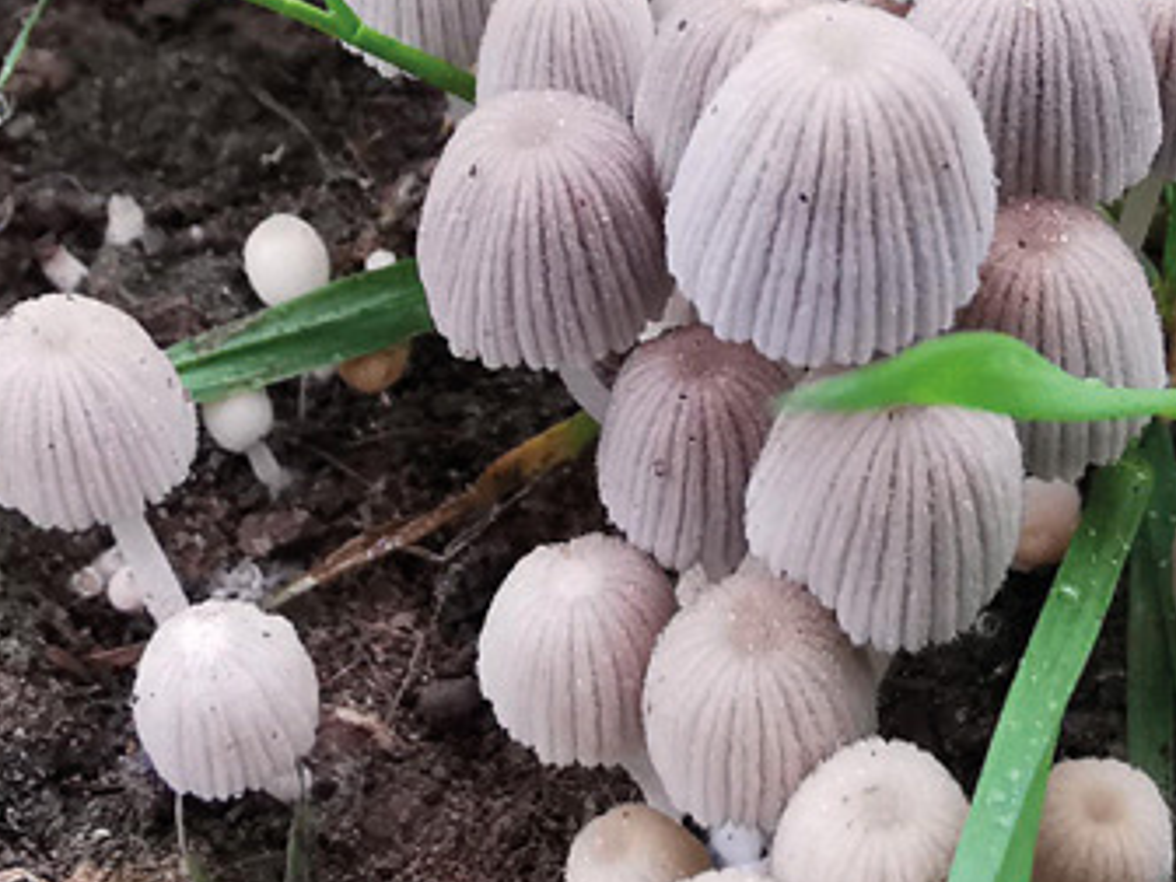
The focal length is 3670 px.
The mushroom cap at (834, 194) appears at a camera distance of 15.8 centimetres.
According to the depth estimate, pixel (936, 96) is 15.9 centimetres from the camera.
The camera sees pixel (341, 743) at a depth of 19.1 centimetres.
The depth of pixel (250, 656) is 17.8 centimetres.
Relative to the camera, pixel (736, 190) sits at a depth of 16.0 centimetres.
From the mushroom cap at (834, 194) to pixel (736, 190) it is 0.5 centimetres.
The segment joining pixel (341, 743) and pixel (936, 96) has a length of 5.5 centimetres.
